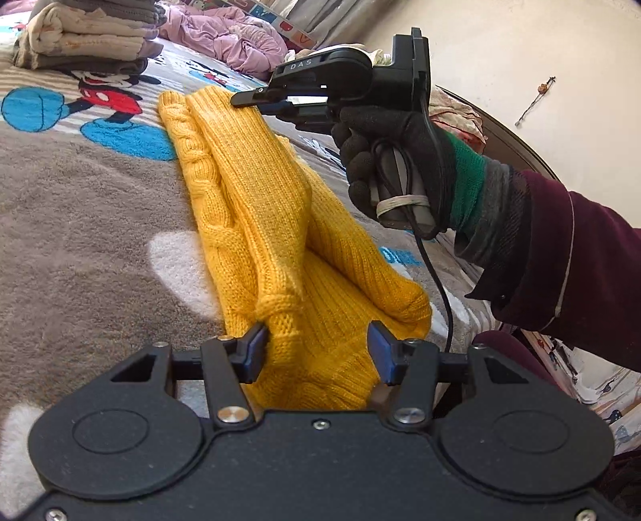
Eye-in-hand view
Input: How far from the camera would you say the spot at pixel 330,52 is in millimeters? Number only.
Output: 190
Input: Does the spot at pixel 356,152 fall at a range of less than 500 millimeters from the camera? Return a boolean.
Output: True
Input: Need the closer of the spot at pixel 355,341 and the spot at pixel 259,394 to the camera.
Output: spot at pixel 259,394
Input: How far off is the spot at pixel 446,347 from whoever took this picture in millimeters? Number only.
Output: 304
